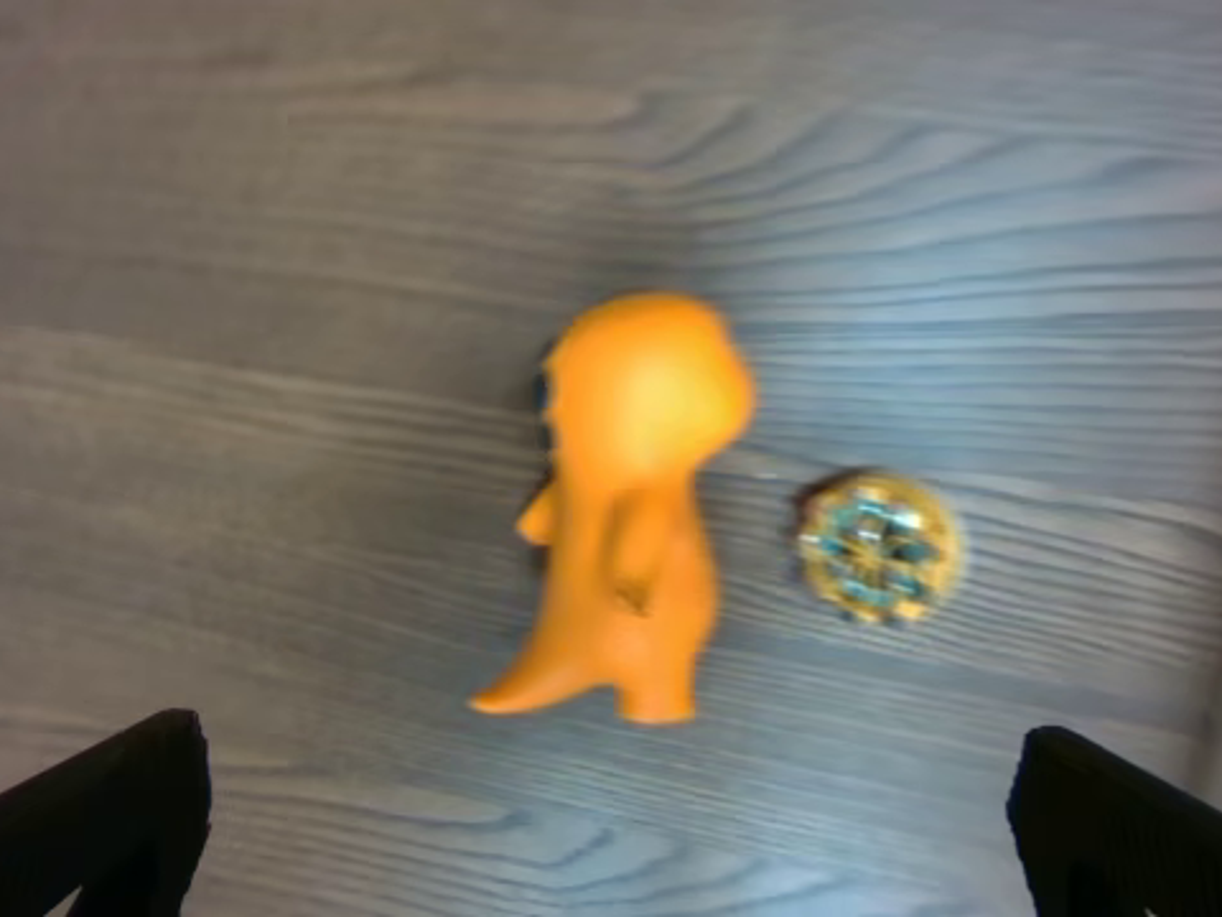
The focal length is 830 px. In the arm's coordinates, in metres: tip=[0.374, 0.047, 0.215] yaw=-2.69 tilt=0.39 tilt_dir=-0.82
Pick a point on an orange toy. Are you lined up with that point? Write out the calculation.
Orange toy: at (650, 406)
Going straight down, the gripper lands at: (675, 526)
Gap right in the image ≈ -0.009 m
Gap up in the image ≈ 0.037 m
Image right, in the arm's axes = (cos(yaw), sin(yaw)) = (cos(-2.69), sin(-2.69)) = (-0.900, -0.436)
Image up, in the arm's axes = (-sin(yaw), cos(yaw)) = (0.436, -0.900)
Move = gap right * image right + gap up * image up = -0.009 * (-0.900, -0.436) + 0.037 * (0.436, -0.900) = (0.024, -0.029) m
New position = tip + move = (0.374, 0.047) + (0.024, -0.029) = (0.398, 0.018) m
Distance to move = sqrt(0.024^2 + (-0.029)^2) = 0.038 m
Lined up (within 0.02 m)? 0.038 >= 0.02, so no
